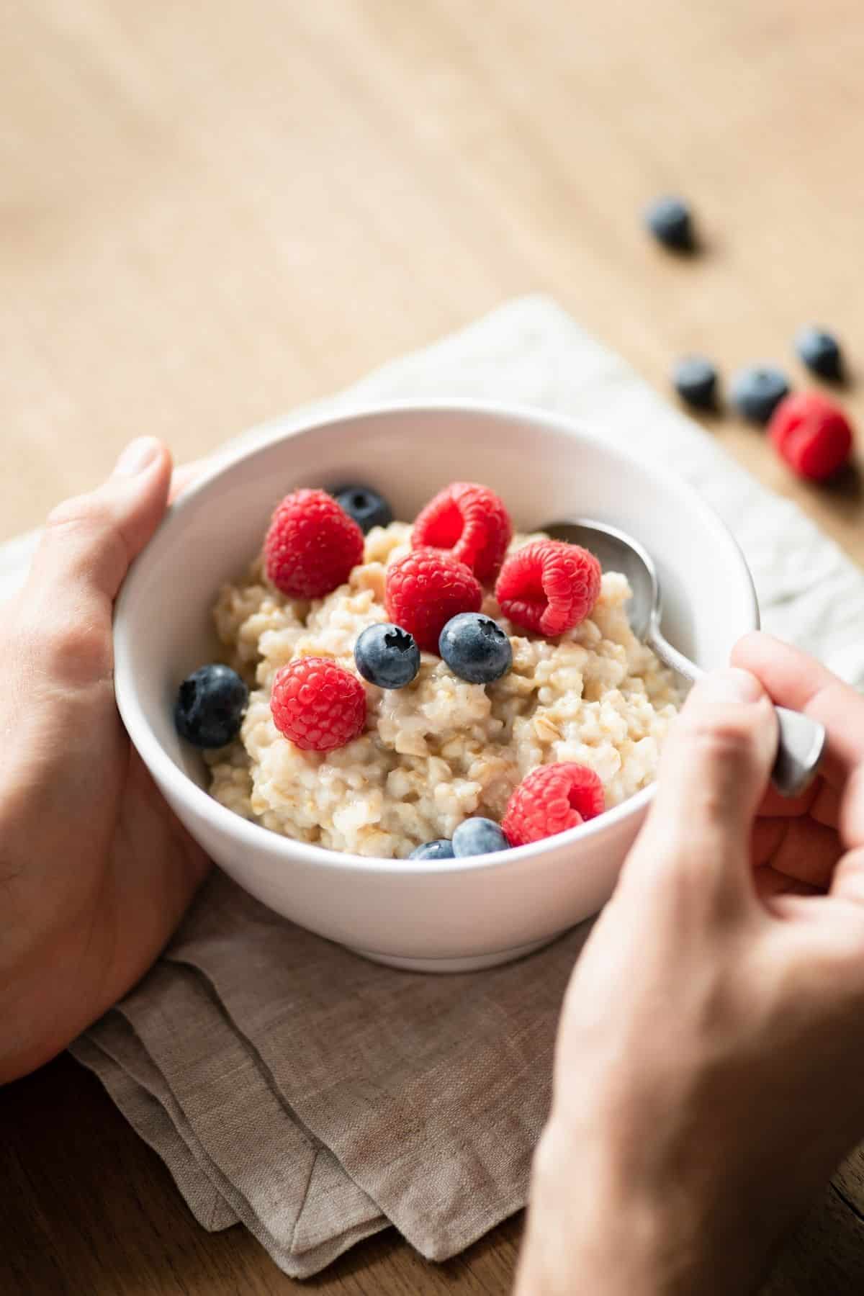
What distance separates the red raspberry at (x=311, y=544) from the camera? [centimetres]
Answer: Approximately 42.5 cm.
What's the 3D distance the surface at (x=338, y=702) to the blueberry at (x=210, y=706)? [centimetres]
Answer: Approximately 3.7 cm.
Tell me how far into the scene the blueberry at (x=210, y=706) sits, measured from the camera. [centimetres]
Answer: Approximately 41.7 cm.
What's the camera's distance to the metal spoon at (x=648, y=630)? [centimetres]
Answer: Approximately 43.2 cm.
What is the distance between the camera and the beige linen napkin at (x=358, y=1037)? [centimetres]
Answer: Approximately 41.7 cm.
